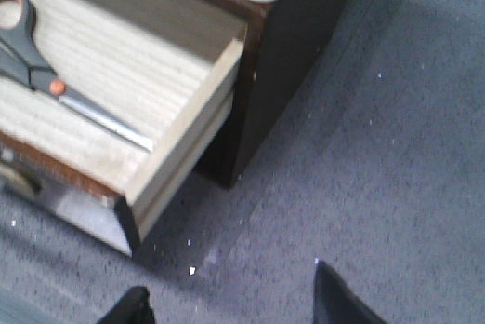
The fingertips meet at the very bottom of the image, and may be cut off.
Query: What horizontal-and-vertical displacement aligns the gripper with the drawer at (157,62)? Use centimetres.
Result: left by 5.6 and up by 4.1
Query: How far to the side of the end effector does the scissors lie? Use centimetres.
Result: left by 15.0
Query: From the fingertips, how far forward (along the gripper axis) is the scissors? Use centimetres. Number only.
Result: 22.6
